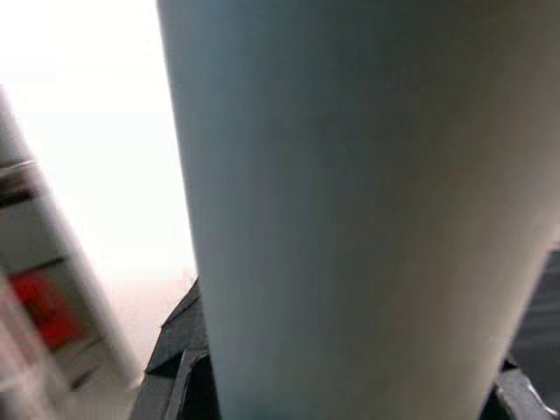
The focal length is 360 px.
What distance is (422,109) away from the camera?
0.124 ft

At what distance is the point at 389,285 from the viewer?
4.6cm

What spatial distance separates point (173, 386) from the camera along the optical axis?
0.209 ft

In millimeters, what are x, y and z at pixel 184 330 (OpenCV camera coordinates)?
(-20, 26, 72)

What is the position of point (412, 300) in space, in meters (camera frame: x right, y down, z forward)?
(0.018, 0.013, 0.047)

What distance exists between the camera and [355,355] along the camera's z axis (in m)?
0.052

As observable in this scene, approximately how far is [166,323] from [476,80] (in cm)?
7.1

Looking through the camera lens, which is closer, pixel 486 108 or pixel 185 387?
pixel 486 108

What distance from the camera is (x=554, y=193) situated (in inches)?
1.78

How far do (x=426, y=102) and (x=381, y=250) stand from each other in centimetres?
1.8

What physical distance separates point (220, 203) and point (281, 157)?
0.041 feet

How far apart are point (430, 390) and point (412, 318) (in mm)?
18

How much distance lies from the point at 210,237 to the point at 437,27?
3.9cm

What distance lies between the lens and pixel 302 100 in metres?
0.040

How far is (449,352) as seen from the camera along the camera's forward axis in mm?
53

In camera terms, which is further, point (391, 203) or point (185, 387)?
point (185, 387)

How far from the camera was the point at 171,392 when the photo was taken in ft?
0.204

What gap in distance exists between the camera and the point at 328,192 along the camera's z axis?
1.65 inches

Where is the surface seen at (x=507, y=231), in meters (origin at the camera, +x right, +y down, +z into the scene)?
(0.030, 0.004, 0.046)

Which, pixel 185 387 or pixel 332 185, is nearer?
pixel 332 185
